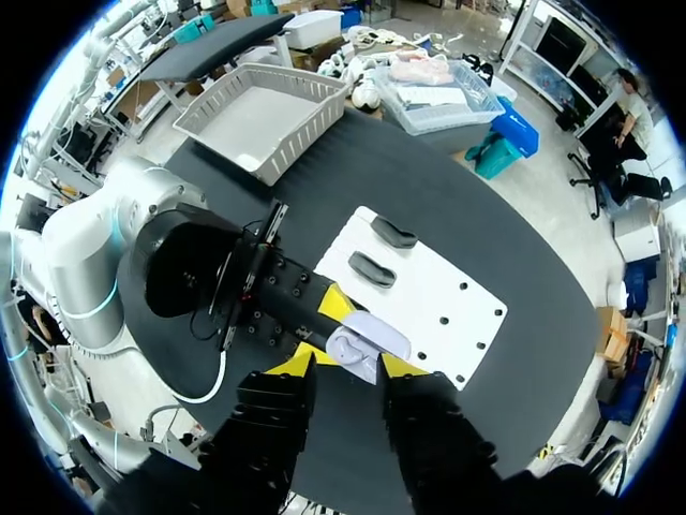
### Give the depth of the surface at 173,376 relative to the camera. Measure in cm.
It's 31.8 cm away.

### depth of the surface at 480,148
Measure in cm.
Somewhere near 104.4 cm.

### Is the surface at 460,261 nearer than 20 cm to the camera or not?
no

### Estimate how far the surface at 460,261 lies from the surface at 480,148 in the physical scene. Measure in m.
I get 1.187 m.

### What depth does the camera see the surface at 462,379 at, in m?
Its depth is about 0.289 m.

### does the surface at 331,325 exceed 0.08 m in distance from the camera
yes

